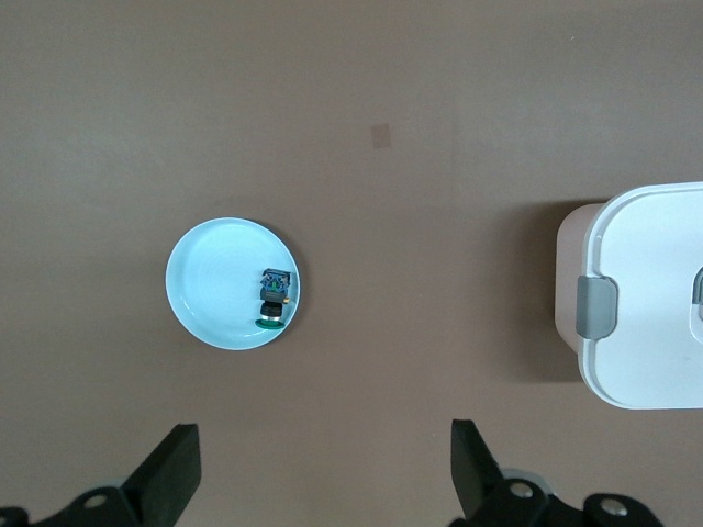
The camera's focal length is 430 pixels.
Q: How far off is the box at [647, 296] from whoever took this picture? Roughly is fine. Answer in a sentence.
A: The photo places the box at [647, 296] at a depth of 424 millimetres.
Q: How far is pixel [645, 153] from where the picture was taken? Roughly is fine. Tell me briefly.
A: The z-distance from the camera to pixel [645, 153] is 546 millimetres.
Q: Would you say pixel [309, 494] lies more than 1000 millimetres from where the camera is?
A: no
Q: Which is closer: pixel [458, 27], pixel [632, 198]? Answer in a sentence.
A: Of pixel [458, 27] and pixel [632, 198], the camera is closer to pixel [632, 198].
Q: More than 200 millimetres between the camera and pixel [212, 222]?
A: yes
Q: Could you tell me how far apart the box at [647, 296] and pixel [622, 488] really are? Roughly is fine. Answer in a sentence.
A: The Euclidean distance from the box at [647, 296] to pixel [622, 488] measures 377 millimetres.
